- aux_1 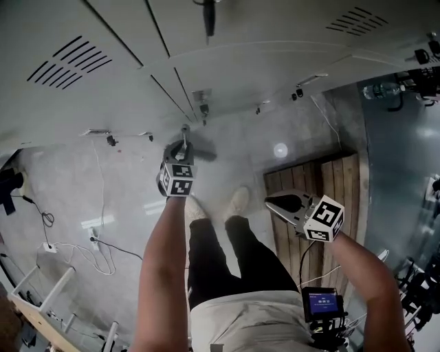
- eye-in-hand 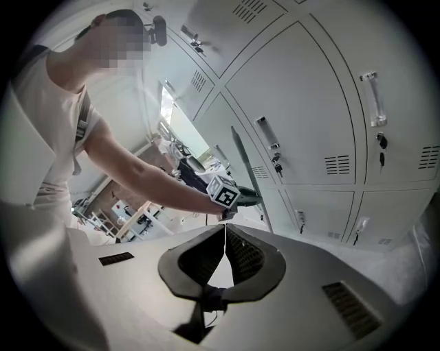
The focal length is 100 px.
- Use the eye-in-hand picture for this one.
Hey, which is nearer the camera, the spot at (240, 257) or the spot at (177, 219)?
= spot at (240, 257)
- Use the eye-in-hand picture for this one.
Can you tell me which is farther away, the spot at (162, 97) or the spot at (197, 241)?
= spot at (162, 97)
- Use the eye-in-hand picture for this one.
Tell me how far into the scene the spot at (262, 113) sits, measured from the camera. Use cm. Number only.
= 25.0
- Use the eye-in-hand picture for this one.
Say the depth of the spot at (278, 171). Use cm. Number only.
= 31.2
